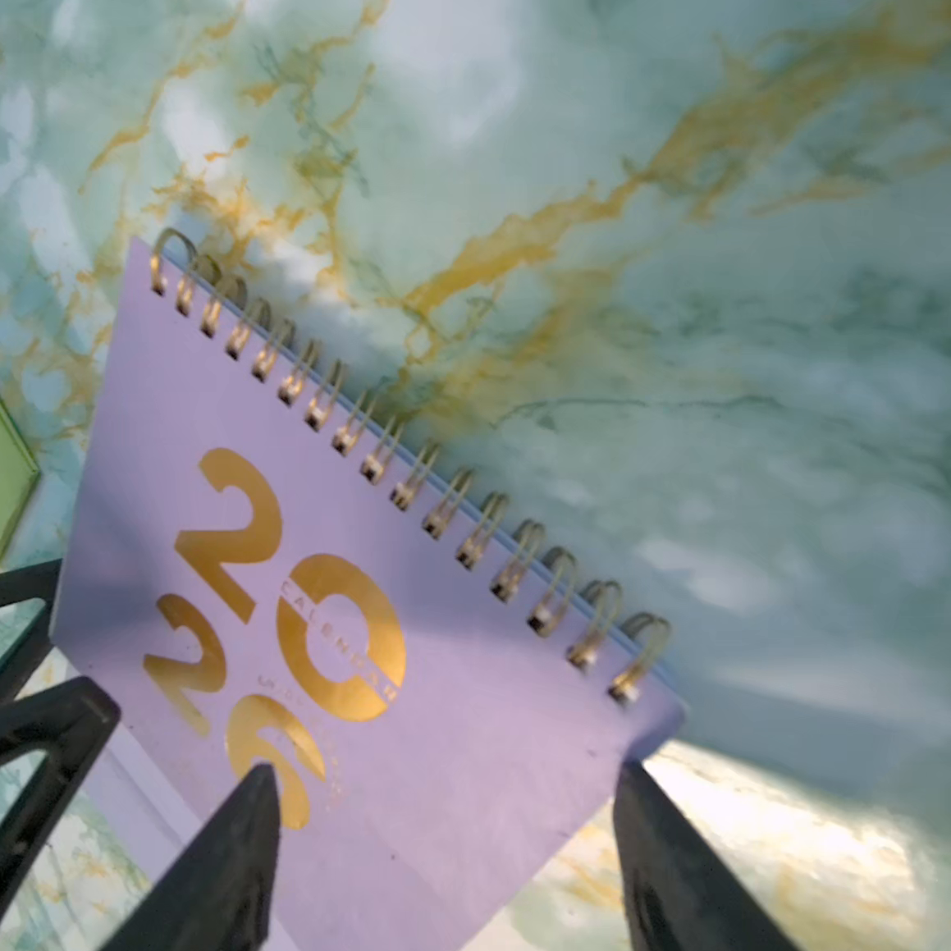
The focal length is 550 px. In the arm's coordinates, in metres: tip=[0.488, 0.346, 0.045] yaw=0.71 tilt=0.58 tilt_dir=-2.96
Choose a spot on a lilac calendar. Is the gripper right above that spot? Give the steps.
Lilac calendar: pixel (379, 681)
Where the gripper would land: (478, 737)
Gap right in the image ≈ -0.025 m
Gap up in the image ≈ 0.005 m
Image right, in the arm's axes = (cos(yaw), sin(yaw)) = (cos(0.71), sin(0.71)) = (0.758, 0.652)
Image up, in the arm's axes = (-sin(yaw), cos(yaw)) = (-0.652, 0.758)
Move = gap right × image right + gap up × image up = -0.025 × (0.758, 0.652) + 0.005 × (-0.652, 0.758) = (-0.022, -0.013) m
New position = tip + move = (0.488, 0.346) + (-0.022, -0.013) = (0.466, 0.333) m
Length of the move = √((-0.022)² + (-0.013)²) = 0.026 m
Lined up (within 0.02 m)? 0.026 ≥ 0.02, so no
